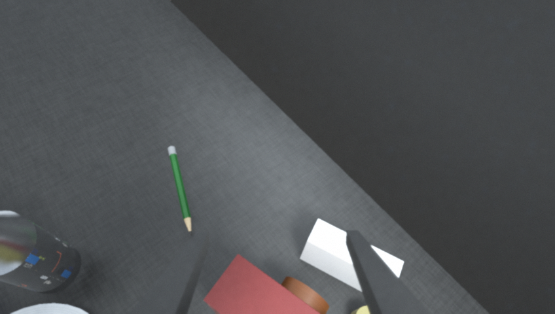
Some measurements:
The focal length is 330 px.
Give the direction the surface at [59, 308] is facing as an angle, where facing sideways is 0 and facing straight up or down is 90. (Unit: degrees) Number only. 79
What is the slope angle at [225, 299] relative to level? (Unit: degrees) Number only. 0
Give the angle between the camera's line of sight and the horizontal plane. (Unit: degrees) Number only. 59
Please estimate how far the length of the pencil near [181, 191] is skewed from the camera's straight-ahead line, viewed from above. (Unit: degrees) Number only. 24
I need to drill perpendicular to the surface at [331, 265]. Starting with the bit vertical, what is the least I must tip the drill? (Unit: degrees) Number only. 90
